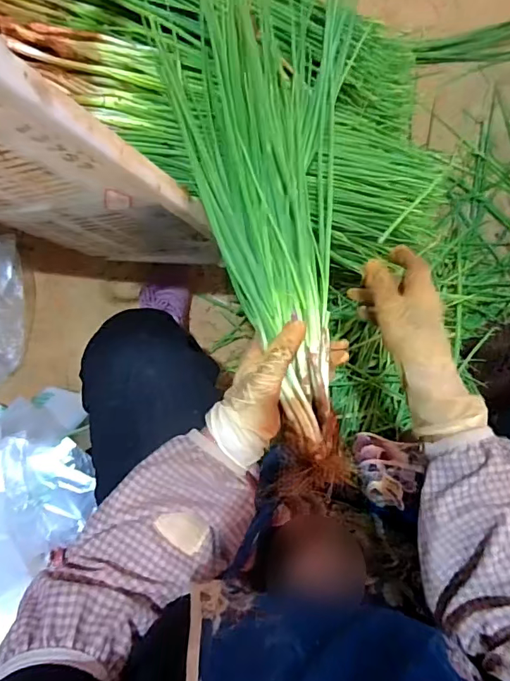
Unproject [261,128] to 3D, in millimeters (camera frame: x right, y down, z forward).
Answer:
(6, -218, 474)

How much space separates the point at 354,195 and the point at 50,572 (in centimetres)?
46.4

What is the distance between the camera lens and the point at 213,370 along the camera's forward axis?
0.51 meters

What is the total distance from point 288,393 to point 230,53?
360 mm

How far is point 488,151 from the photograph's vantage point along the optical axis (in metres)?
0.92

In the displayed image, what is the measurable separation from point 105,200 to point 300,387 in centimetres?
28.5

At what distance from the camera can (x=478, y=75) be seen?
0.93 meters

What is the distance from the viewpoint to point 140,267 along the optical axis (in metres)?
0.80

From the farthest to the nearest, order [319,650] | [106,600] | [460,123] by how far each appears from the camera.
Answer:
[460,123], [106,600], [319,650]

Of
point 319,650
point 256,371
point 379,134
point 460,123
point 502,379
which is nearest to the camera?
point 319,650

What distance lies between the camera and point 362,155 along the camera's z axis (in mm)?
543

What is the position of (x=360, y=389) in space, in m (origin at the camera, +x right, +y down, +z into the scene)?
(0.171, 0.079, 0.758)

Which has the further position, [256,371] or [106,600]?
[256,371]

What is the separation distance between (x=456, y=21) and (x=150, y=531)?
43.58 inches

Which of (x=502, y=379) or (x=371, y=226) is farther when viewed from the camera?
(x=502, y=379)

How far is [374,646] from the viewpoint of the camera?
0.928 ft

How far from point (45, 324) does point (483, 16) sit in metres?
1.08

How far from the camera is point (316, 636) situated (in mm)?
293

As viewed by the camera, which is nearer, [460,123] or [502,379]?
[502,379]

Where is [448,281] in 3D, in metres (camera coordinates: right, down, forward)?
(0.355, -0.108, 0.854)

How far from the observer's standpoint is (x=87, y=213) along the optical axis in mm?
548

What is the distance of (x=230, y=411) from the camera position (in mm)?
419

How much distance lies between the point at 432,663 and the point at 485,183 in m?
0.87
